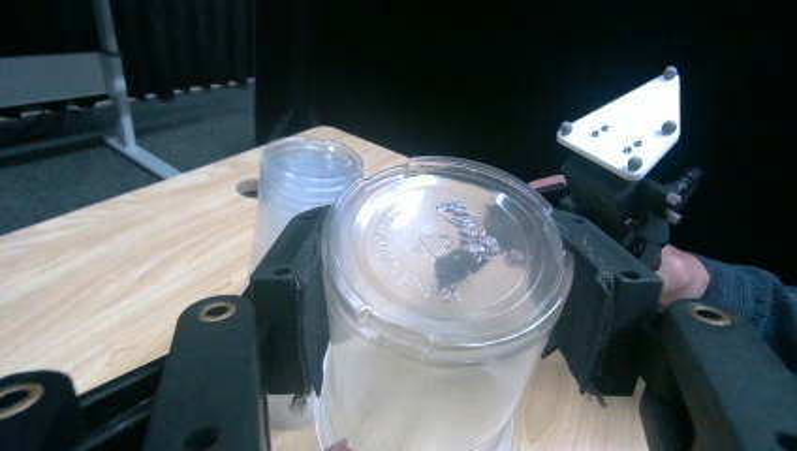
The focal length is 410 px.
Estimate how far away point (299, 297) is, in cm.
7.4
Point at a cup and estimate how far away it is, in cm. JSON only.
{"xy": [450, 262], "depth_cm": 8.7}
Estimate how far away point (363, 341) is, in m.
0.080
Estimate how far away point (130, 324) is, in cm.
31.6
